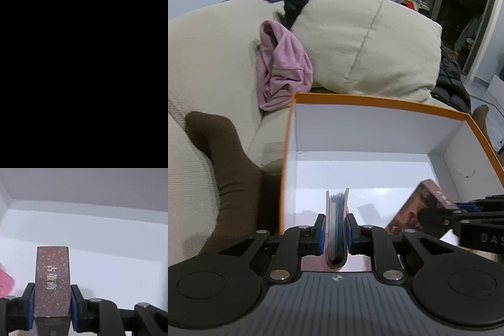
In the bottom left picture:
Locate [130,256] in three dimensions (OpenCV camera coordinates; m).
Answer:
(0.059, 0.006, 0.274)

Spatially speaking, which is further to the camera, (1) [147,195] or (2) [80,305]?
(1) [147,195]

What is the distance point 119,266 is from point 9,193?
220 mm

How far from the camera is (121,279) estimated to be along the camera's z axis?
0.26m

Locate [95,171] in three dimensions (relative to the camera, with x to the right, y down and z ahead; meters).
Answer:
(0.017, -0.103, 0.272)

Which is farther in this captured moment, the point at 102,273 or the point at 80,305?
the point at 102,273

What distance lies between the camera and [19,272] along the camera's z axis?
29.4 centimetres

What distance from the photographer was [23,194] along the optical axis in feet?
1.12

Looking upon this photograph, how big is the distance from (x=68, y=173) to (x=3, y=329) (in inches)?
10.02

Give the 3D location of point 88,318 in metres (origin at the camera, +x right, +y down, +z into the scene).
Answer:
(0.002, 0.029, 0.094)

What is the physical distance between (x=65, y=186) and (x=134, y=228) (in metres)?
0.11

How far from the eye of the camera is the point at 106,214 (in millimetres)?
310

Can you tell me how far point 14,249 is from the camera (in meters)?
0.31

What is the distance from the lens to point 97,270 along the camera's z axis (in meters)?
0.27

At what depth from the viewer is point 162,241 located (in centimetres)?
27.5

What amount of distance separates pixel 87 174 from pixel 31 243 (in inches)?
4.96

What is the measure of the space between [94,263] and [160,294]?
9.2cm

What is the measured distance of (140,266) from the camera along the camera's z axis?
0.872ft

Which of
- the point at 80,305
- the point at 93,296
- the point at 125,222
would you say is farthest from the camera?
the point at 125,222

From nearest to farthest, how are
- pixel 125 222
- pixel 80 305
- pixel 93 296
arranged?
pixel 80 305
pixel 93 296
pixel 125 222

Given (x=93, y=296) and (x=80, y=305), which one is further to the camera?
(x=93, y=296)

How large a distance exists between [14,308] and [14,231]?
0.26m

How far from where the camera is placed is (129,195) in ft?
0.96
